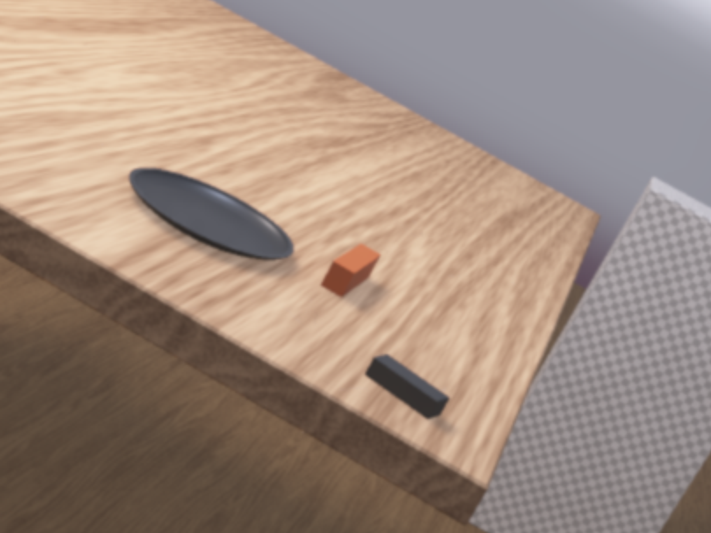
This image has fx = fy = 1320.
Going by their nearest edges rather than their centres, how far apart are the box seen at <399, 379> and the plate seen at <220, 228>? ~13.2 centimeters
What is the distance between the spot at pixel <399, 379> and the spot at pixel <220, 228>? ~21.3 centimeters
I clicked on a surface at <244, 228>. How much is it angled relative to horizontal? ~1 degree
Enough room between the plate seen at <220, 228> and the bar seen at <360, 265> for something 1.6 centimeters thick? Yes
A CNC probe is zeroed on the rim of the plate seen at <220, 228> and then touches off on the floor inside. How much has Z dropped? ~0.8 centimeters
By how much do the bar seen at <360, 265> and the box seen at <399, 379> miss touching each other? ~11.9 centimeters
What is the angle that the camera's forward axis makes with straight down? ~74 degrees
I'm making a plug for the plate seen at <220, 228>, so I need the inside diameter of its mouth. ~12.5 centimeters
